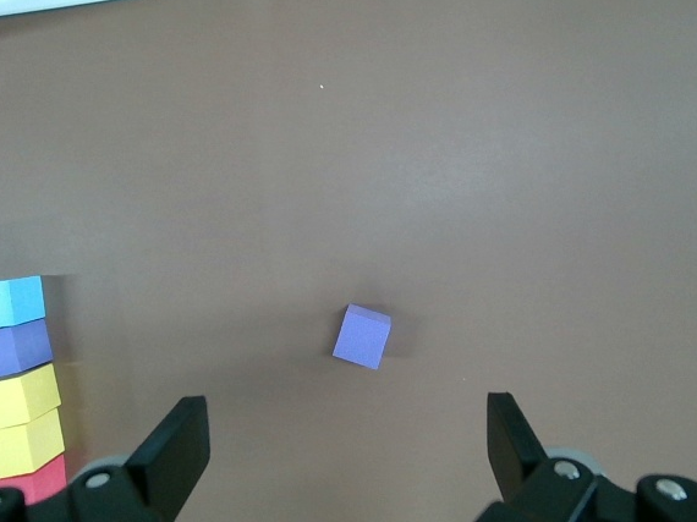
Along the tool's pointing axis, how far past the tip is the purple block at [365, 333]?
approximately 16.7 inches
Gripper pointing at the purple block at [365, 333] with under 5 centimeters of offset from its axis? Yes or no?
no
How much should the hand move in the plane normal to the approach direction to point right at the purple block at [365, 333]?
0.1 inches left, then 4.7 inches down
